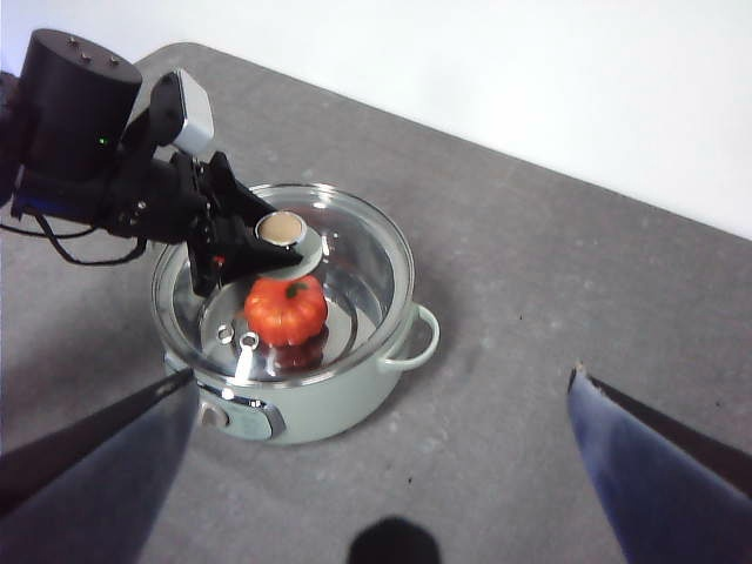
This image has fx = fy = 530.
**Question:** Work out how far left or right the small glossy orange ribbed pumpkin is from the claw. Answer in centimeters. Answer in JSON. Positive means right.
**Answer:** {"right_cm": -9.3}

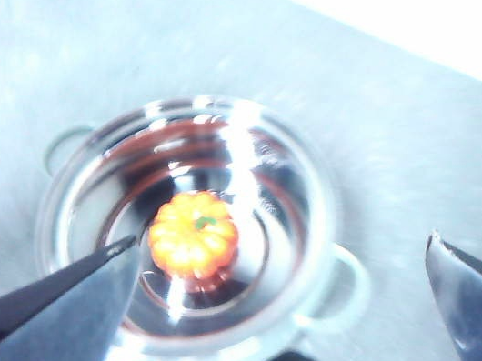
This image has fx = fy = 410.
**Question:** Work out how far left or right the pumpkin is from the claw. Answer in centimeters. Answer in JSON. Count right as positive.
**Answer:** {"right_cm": -7.8}

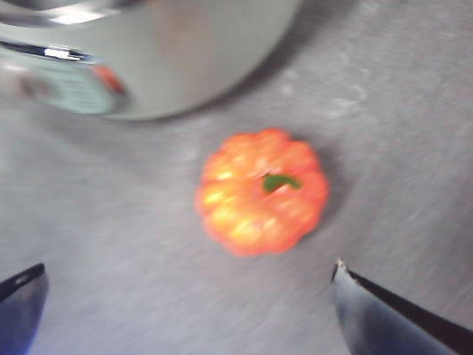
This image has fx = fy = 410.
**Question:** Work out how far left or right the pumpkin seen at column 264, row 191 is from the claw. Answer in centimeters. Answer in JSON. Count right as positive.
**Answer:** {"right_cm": 4.4}

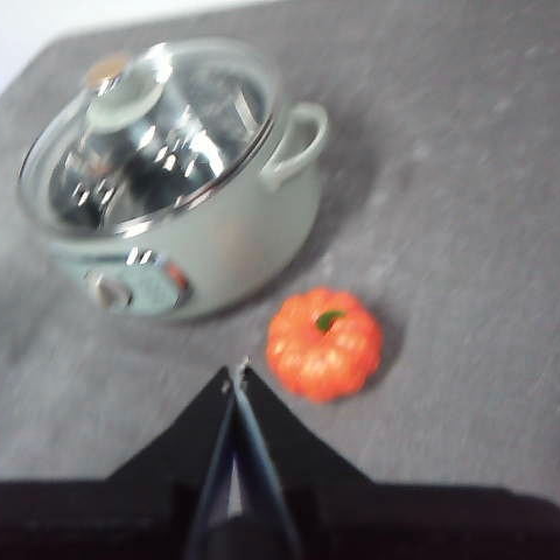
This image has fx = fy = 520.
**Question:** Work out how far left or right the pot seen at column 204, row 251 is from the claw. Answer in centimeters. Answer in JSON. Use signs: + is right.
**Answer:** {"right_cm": -2.2}

